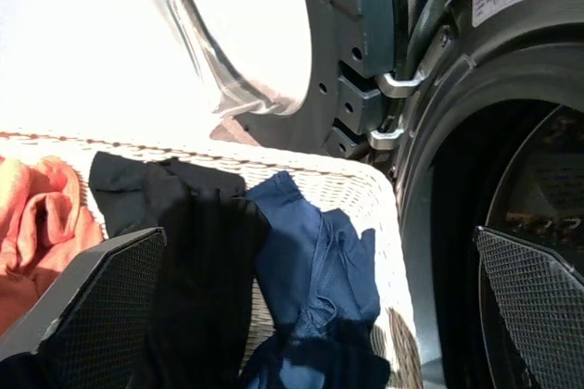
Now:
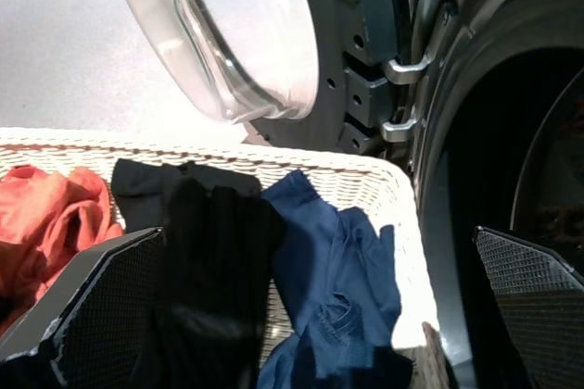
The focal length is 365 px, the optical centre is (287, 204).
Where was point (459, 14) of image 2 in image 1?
[459, 39]
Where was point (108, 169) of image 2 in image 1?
[85, 162]
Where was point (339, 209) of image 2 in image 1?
[322, 210]
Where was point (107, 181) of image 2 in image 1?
[81, 172]
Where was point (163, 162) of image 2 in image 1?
[146, 158]
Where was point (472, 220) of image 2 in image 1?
[449, 229]
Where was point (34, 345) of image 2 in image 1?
on the gripper
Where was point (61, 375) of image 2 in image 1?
on the gripper
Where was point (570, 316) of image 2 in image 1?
on the gripper
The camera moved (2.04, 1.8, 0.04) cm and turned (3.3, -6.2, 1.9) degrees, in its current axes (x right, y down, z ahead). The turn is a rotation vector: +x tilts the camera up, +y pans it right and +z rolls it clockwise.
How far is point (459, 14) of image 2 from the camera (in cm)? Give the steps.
Match in image 1: (459, 39)
Lens distortion: small
Corrected for the turn = (459, 39) rotated by (-3.3, 6.2, -1.9) degrees = (499, 49)
Parallax in x = 499 - 459 = 40 px
Pixels from centre = 499 - 287 = 212 px
Depth = (focal length × move right - pixels from centre × move ahead) / parallax = (365 × 2.04 - 212 × 0.04) / 40 = (744.6 - 8.48) / 40 = 736.12 / 40 = 18.4 cm
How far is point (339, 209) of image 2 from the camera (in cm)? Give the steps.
Match in image 1: (322, 210)
Lens distortion: small
Corrected for the turn = (322, 210) rotated by (-3.3, 6.2, -1.9) degrees = (363, 230)
Parallax in x = 363 - 339 = 24 px
Pixels from centre = 363 - 287 = 76 px
Depth = (focal length × move right - pixels from centre × move ahead) / parallax = (365 × 2.04 - 76 × 0.04) / 24 = (744.6 - 3.04) / 24 = 741.56 / 24 = 30.9 cm
